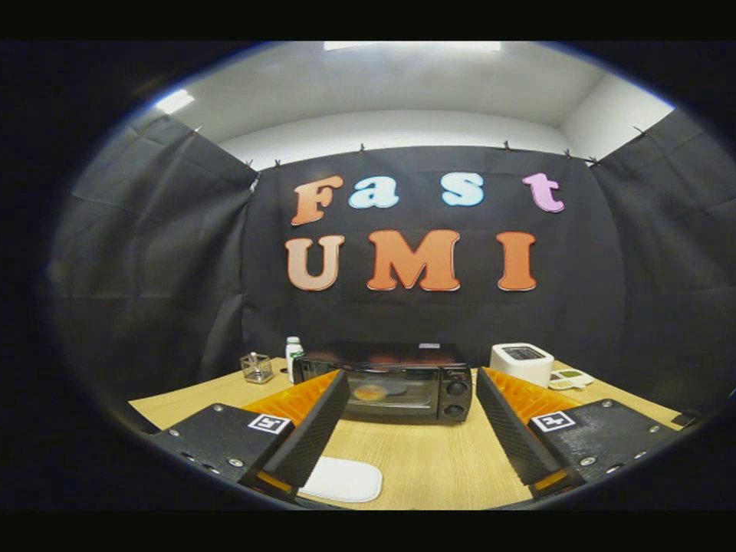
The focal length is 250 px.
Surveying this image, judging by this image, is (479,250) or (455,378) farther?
(479,250)

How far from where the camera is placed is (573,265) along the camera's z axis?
2.458 ft

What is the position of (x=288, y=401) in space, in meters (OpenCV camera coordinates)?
(-0.043, 0.069, 0.106)

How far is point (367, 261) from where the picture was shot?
975 millimetres

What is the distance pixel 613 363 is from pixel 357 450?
112.3 centimetres

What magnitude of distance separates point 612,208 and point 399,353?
118.4 cm

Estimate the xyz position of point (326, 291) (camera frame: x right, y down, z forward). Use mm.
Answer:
(-169, 72, 1013)

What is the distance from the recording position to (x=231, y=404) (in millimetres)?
513

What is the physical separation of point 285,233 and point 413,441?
3.403 feet

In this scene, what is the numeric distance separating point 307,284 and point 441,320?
22.45 inches

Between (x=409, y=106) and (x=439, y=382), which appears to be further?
(x=409, y=106)

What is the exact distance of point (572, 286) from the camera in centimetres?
74.4

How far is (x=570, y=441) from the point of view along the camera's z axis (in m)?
0.041

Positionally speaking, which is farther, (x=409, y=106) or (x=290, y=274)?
(x=409, y=106)

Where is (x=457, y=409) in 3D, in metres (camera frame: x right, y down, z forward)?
(0.155, 0.286, 0.384)

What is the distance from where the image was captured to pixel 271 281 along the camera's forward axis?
3.614ft

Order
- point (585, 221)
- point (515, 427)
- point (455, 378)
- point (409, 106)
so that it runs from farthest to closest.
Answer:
1. point (409, 106)
2. point (585, 221)
3. point (455, 378)
4. point (515, 427)

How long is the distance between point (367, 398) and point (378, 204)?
0.821 metres

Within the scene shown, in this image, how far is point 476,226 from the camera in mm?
878

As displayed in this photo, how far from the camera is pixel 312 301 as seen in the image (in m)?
1.028

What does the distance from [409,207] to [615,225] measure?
97.1cm

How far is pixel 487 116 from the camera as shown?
1569mm

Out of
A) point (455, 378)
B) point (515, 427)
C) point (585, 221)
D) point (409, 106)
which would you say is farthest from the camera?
point (409, 106)
